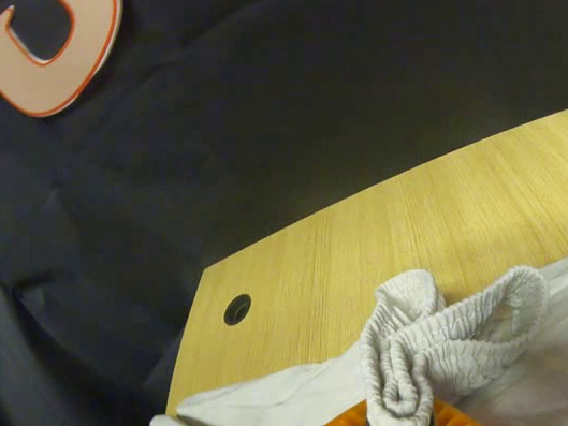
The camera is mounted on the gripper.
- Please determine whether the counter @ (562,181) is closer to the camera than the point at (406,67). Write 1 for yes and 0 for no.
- 1
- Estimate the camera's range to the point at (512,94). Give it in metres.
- 0.392 metres.
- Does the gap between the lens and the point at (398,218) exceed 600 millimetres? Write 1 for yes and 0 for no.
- 0
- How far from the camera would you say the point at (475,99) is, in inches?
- 16.3 inches.
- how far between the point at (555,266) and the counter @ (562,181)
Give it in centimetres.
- 16.1 centimetres.
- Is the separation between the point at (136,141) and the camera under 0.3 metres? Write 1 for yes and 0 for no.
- 0
